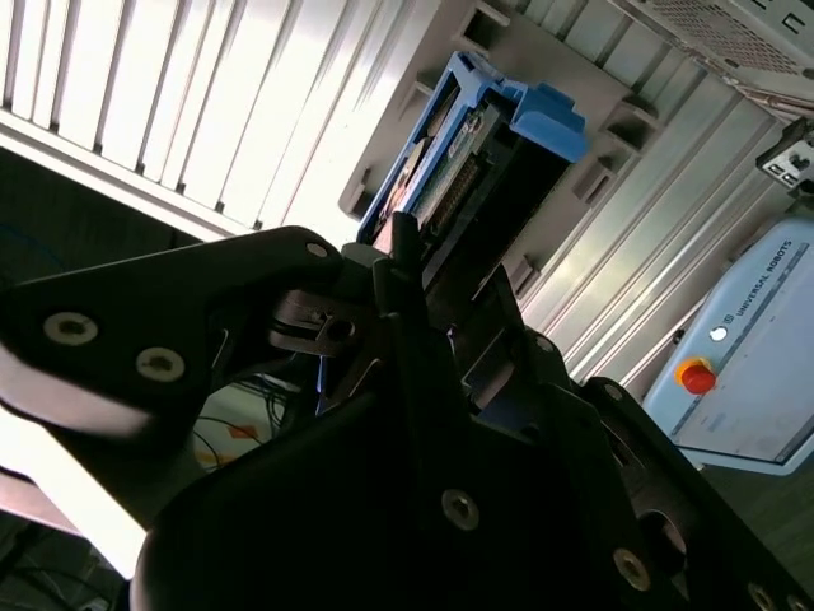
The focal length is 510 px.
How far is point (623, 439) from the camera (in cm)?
11.1
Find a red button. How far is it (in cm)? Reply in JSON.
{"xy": [700, 381], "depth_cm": 49.9}
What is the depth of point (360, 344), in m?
0.116
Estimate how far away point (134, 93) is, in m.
0.436
